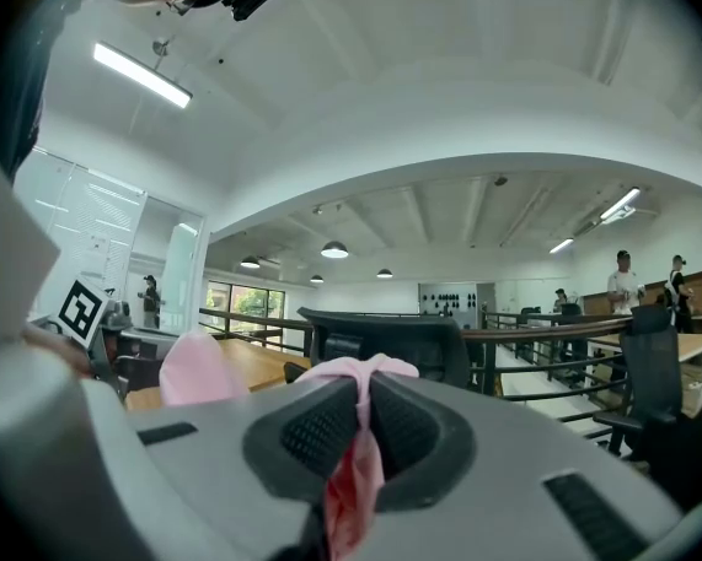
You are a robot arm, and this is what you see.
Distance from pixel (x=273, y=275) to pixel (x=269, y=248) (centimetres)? 109.7 centimetres
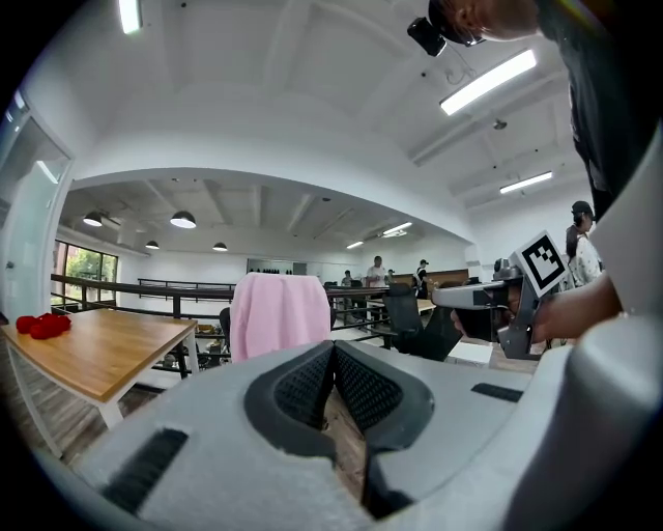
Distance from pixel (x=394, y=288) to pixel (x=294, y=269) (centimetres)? 563.4 centimetres
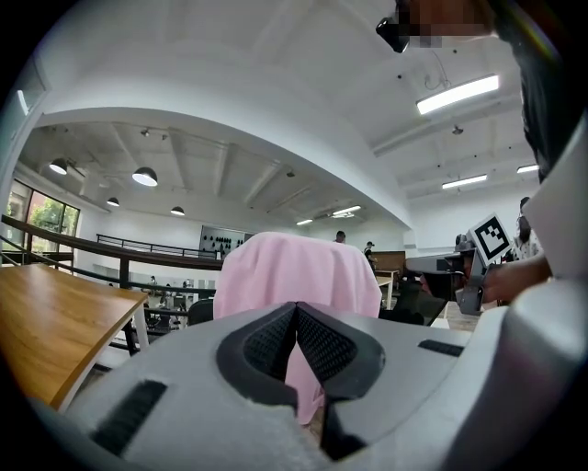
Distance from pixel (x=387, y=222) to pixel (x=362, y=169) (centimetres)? 384.6 centimetres
